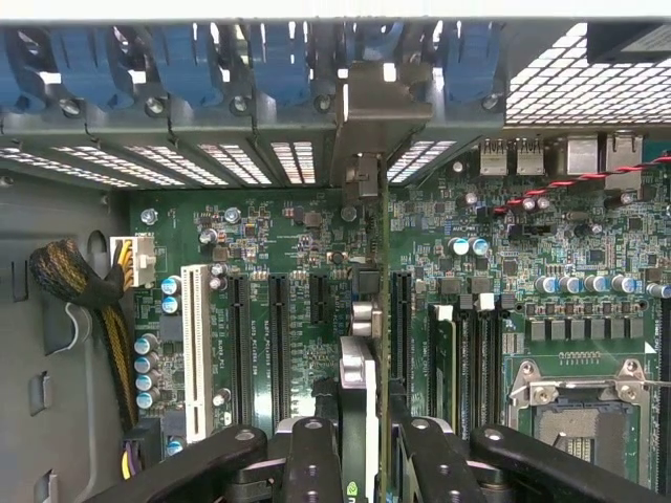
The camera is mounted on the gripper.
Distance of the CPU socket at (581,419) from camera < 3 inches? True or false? false
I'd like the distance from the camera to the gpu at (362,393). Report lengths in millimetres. Around 125 millimetres.
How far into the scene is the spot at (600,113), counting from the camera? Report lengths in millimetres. Roughly 161 millimetres.
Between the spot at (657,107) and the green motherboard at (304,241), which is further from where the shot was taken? My answer is the green motherboard at (304,241).
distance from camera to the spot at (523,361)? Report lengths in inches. That's 8.5 inches.
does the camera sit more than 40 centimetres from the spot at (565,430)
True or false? false
